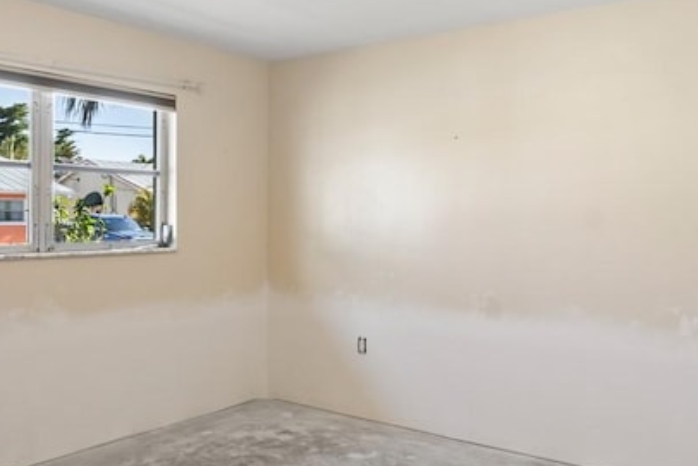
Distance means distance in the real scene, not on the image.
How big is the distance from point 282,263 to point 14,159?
196cm

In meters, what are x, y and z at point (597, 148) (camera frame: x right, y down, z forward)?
(1.33, -0.45, 3.61)

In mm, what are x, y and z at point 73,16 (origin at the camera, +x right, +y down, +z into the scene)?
(-1536, -1208, 3841)

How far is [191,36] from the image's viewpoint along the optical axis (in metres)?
4.36

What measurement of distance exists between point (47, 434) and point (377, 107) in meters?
2.77

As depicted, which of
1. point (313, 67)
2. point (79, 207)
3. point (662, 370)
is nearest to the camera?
point (662, 370)

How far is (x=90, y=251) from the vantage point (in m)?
4.01

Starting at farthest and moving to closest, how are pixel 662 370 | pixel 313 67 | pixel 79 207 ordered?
pixel 313 67
pixel 79 207
pixel 662 370

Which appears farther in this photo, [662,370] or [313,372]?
[313,372]

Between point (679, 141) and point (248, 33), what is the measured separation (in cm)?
257

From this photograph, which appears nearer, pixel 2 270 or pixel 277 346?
pixel 2 270

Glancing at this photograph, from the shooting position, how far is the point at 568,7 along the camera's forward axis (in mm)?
3628

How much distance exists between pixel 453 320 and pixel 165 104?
227 centimetres

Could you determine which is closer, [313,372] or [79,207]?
[79,207]

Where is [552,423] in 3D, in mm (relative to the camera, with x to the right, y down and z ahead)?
(1144, 1070, 3787)

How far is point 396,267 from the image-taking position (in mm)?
4442

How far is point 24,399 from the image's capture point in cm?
368

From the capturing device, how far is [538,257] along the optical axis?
3.83 metres

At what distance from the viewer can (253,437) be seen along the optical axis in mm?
4166

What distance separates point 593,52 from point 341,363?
2.57 metres

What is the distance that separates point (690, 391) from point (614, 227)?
2.93 ft

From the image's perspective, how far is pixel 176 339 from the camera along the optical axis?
4.47 m

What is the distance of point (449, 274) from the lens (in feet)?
13.8
